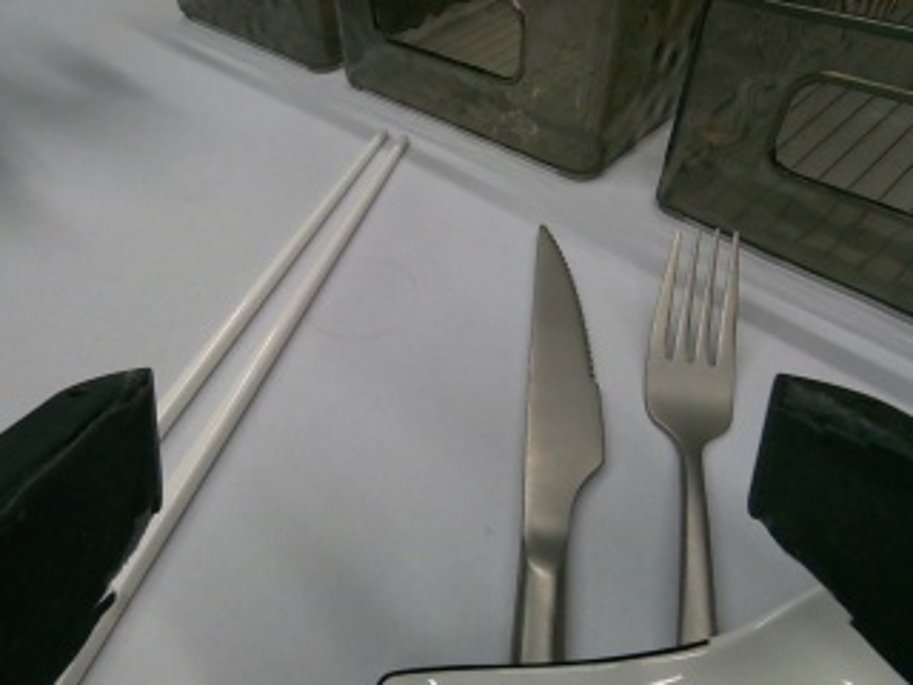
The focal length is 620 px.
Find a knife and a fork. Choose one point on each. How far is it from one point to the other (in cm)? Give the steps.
Knife: pixel (566, 435), depth ≈ 17.0 cm
Fork: pixel (691, 363), depth ≈ 18.2 cm
Difference across the image ≈ 4.5 cm
Depth difference = 18.2 − 17.0 = 1.2 cm
Distance = √(difference across the image² + depth difference²) = √(4.5² + 1.2²) = 4.7 cm
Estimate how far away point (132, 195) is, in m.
0.276
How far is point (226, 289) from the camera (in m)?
0.228
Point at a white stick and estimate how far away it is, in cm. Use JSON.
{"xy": [195, 463], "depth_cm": 17.8}
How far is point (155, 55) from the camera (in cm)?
37.5
